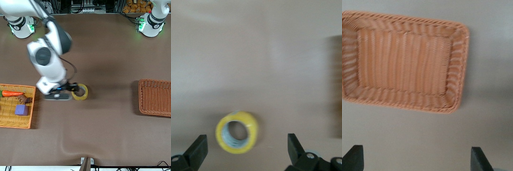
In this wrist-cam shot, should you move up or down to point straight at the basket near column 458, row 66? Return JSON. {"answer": "up"}
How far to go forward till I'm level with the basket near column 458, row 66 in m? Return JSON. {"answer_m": 0.339}
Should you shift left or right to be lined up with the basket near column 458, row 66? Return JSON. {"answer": "right"}
